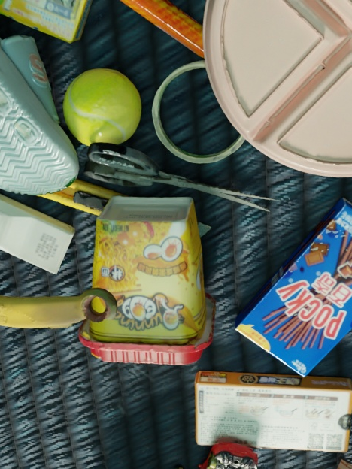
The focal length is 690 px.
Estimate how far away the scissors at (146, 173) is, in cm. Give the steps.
Edge pixels: (86, 162), (272, 199)
Real span across the line of sight ≈ 16.3 cm
Span in the image = sqrt((272 - 86)^2 + (199 - 162)^2) = 190 px
Depth = focal length * real span / span in the image = 690 * 16.3 / 190 = 59.2 cm
